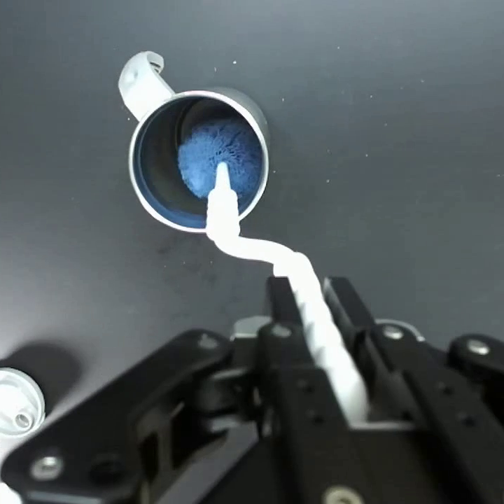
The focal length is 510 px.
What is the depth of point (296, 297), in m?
0.153
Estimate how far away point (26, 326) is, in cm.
61.6
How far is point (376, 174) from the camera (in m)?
0.531
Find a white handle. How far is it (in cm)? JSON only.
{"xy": [144, 88], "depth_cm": 51.3}
